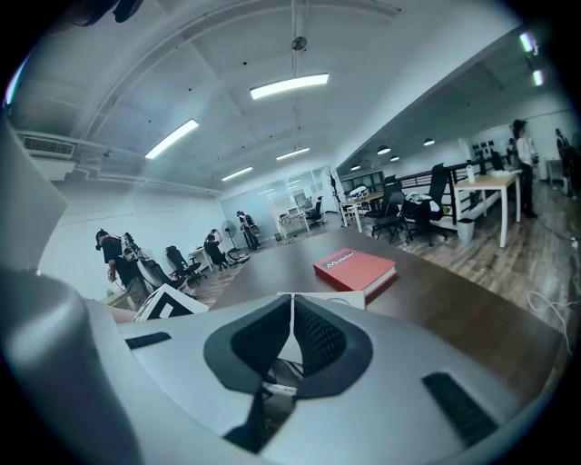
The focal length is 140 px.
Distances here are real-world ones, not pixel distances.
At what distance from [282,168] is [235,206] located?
256.4 cm

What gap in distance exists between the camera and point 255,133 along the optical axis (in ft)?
12.036

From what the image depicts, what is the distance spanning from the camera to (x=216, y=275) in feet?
10.586

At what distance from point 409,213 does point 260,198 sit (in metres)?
5.068

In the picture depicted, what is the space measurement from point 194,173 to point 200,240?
2424 millimetres

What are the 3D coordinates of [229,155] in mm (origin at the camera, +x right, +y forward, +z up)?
(-2259, 4355, 2665)

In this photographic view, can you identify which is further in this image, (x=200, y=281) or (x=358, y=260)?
(x=200, y=281)

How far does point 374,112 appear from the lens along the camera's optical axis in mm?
2037

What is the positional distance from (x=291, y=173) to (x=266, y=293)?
18.311 ft

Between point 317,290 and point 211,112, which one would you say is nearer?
point 317,290

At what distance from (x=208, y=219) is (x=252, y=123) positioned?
3765mm

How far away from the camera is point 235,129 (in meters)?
3.115

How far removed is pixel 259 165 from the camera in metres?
5.331

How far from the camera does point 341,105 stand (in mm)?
2894

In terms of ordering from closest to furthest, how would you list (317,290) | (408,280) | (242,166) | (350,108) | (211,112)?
(408,280), (317,290), (211,112), (350,108), (242,166)

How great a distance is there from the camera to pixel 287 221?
4.844 metres

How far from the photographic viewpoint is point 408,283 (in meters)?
0.289

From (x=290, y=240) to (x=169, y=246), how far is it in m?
3.593

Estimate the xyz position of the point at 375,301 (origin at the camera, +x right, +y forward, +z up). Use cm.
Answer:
(20.7, 28.6, -17.9)

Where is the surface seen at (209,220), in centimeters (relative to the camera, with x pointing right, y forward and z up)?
(-323.9, 490.3, 36.5)

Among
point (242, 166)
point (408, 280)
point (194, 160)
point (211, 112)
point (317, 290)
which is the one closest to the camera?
point (408, 280)

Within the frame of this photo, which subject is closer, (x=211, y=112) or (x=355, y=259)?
(x=355, y=259)

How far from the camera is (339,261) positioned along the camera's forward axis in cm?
47.6
